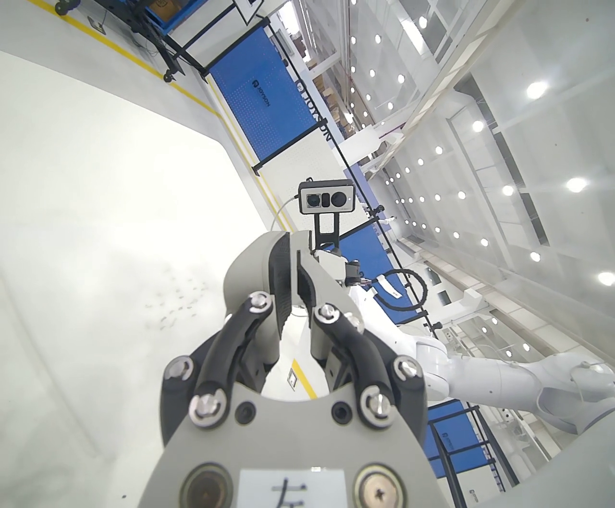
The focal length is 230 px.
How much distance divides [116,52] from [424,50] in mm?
4831

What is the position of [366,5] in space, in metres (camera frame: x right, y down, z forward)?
(1.362, -4.963, 4.216)

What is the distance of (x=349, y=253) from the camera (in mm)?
3056

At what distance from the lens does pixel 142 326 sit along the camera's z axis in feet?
0.79

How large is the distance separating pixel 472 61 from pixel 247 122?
11.511ft

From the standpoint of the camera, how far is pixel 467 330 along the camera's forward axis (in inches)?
222.40

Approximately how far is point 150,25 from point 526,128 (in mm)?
4913

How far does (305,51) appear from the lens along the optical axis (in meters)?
5.43

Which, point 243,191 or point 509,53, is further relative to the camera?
point 509,53

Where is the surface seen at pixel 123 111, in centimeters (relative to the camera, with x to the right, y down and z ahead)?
(-28.2, -22.9, 35.0)

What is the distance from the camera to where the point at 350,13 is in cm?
463.8

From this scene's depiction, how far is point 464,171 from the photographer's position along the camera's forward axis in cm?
482.5

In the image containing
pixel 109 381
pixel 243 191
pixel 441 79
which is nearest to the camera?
pixel 109 381

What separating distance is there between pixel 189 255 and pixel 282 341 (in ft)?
0.93

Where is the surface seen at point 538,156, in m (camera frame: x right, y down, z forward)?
(3.681, -1.500, 3.230)

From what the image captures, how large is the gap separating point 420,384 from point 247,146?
343.7 cm

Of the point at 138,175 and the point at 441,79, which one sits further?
the point at 441,79

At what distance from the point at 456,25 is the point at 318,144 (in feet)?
9.46

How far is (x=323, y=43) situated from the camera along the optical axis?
17.767 ft

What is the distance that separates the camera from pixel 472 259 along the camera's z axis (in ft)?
19.07

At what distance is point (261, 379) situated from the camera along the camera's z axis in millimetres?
91

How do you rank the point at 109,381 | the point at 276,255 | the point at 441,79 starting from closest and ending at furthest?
the point at 276,255
the point at 109,381
the point at 441,79

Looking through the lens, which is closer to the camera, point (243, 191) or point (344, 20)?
point (243, 191)
